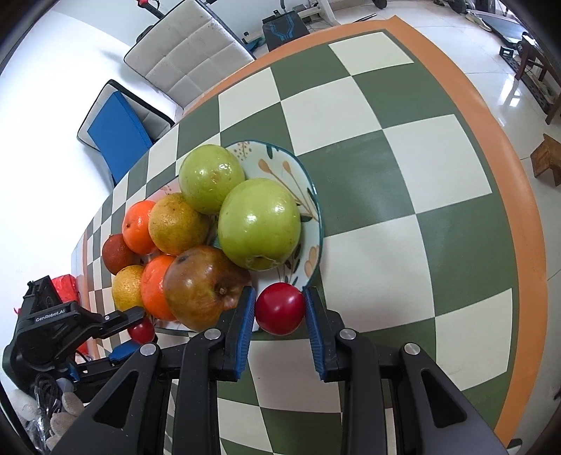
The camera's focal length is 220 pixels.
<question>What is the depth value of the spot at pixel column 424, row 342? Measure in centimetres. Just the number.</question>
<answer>11</answer>
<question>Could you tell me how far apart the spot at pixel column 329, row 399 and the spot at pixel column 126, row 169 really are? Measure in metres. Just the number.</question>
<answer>1.06</answer>
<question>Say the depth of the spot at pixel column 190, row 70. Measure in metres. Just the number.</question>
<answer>0.63</answer>
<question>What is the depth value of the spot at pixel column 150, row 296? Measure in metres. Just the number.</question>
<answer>0.16</answer>
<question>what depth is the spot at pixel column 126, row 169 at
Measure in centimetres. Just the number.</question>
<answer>77</answer>
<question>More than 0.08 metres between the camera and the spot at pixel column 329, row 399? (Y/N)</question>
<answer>Y</answer>
